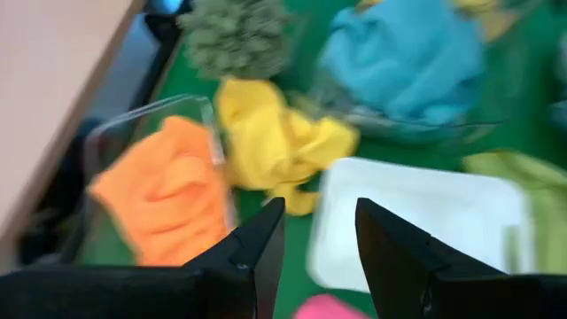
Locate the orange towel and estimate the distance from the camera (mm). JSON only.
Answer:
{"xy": [164, 197], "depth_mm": 301}

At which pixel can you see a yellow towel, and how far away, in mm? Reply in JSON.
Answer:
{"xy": [275, 142], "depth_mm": 360}

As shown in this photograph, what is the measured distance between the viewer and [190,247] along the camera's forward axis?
29.5cm

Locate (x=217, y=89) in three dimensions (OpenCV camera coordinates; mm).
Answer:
(-116, -124, 485)

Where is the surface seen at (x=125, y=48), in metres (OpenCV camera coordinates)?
(-0.320, -0.227, 0.566)

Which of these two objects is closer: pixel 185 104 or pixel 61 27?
pixel 185 104

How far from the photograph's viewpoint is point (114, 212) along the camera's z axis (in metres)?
0.317

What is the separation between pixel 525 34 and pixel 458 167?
251 millimetres

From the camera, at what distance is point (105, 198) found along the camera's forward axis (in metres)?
0.312

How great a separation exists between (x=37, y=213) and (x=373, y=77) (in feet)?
1.913

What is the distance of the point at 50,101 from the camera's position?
0.506 m

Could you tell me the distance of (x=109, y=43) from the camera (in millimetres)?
543

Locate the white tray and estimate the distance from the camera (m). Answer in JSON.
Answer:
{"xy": [434, 221], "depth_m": 0.348}

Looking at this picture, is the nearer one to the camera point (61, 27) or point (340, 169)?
point (340, 169)

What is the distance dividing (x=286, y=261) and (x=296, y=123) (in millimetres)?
178

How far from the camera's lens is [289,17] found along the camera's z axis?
390 mm

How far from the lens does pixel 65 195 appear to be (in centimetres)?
51.3

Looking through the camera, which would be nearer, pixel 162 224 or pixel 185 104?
pixel 162 224

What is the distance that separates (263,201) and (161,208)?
14.3 cm

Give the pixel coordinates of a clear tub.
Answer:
(150,120)

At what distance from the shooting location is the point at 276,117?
37.5 centimetres
